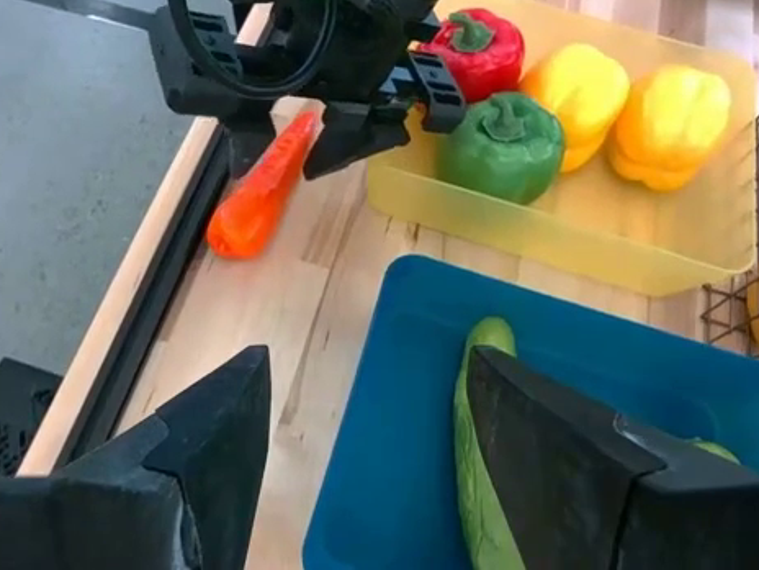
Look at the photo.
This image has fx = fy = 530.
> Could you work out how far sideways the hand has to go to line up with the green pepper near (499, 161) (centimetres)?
Estimate: 10.4 cm to the right.
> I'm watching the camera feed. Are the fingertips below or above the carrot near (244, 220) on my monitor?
The fingertips appear below the carrot near (244, 220) in the 2D image.
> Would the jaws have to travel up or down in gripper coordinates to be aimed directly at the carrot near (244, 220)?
In the gripper frame, pointing straight at the carrot near (244, 220) requires the gripper to move down.
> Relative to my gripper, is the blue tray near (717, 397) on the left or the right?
The blue tray near (717, 397)? right.
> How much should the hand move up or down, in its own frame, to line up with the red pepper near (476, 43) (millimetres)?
You'd move 85 mm up.
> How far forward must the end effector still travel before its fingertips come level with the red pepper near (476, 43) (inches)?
Still 12.1 in.
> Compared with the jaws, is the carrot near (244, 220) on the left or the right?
I'd say left.
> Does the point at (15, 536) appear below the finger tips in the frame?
Yes.
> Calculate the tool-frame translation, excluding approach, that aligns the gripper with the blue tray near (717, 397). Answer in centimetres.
Move 25.5 cm to the right and 13.8 cm down.
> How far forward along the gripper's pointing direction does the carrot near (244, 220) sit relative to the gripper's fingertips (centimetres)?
Roughly 25.6 cm ahead of the tips.
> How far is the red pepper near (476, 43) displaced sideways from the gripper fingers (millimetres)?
Approximately 98 mm to the right.
